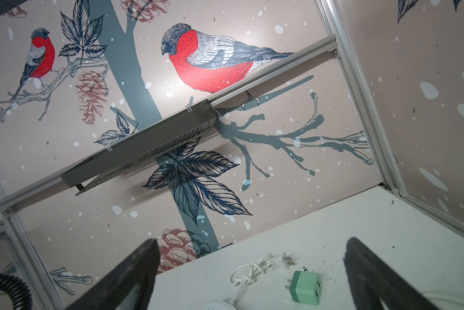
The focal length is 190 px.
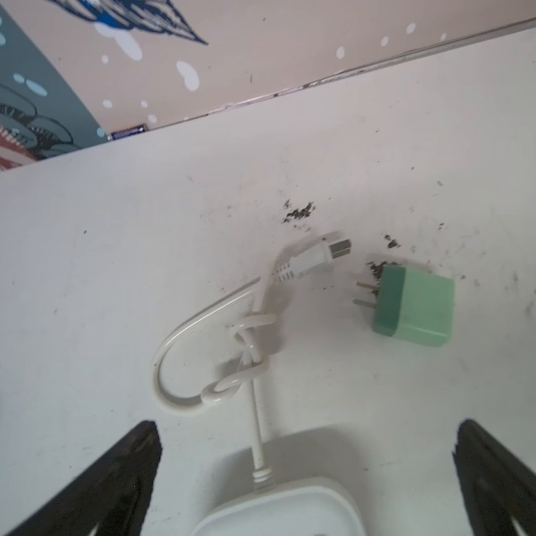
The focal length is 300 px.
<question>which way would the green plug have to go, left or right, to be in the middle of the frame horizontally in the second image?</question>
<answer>left</answer>
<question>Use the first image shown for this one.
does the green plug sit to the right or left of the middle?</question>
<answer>right</answer>
